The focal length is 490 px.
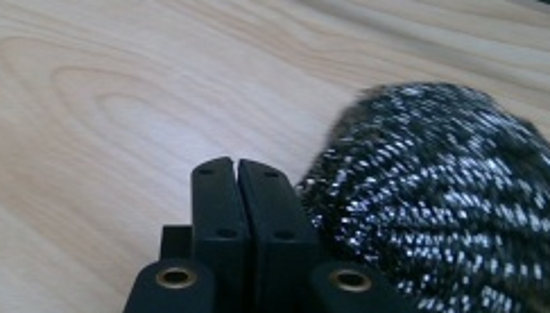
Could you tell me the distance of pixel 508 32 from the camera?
0.177 m

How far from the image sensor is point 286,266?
7.7 centimetres

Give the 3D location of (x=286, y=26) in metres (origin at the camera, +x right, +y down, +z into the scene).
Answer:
(0.003, -0.045, 0.176)

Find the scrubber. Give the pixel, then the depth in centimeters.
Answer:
(451, 207), 9.1 centimeters

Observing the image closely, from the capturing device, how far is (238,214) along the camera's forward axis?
0.085 metres

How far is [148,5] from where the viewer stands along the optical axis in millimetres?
180

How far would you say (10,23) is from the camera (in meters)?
0.172

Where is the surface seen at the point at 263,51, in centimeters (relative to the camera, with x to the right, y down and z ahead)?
(-0.4, -3.5, 16.8)

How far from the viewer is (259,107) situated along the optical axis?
15.4cm

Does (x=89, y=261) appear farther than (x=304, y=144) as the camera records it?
No

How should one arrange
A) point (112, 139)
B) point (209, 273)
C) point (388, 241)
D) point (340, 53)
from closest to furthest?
point (209, 273), point (388, 241), point (112, 139), point (340, 53)

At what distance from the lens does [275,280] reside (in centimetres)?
7.7

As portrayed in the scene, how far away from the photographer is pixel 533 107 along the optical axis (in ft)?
0.521

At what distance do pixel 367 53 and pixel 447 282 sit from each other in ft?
0.323

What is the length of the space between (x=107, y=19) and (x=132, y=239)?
0.091 meters

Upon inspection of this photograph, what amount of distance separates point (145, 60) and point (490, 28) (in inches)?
4.51

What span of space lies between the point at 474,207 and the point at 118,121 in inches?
4.03

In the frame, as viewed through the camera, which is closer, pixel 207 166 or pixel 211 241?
pixel 211 241
